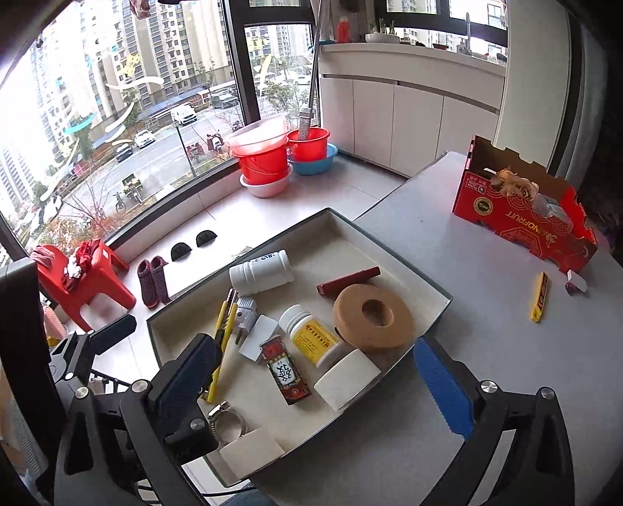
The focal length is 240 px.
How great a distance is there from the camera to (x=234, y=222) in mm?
1255

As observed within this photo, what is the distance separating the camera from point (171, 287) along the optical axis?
0.758m

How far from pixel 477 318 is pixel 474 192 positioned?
7.83 inches

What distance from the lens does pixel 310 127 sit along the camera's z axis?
4.688 ft

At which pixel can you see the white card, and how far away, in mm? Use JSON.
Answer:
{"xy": [259, 337], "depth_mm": 235}

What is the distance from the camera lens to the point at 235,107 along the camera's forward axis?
1209mm

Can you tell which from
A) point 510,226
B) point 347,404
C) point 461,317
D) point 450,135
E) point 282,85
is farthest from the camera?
point 282,85

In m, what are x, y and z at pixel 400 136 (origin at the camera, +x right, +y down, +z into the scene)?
(0.482, -0.731, 1.149)

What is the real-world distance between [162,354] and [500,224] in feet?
1.686

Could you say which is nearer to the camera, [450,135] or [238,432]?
[238,432]

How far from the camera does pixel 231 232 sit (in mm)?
1205

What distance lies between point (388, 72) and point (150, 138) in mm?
1366

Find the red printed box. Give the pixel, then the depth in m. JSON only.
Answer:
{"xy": [286, 370], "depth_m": 0.209}

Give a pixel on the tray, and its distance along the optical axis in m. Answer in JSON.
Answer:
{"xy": [436, 290], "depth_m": 0.236}

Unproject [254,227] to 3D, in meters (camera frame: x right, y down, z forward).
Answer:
(-0.311, -0.204, 1.213)

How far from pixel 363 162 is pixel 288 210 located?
2.290 feet

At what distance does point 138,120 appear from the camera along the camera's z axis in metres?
0.891

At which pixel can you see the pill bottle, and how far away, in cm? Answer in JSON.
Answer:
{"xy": [311, 339], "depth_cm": 20.6}

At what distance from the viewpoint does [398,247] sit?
320 millimetres

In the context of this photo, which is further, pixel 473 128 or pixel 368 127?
pixel 368 127

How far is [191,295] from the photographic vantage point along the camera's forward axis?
25.5 cm
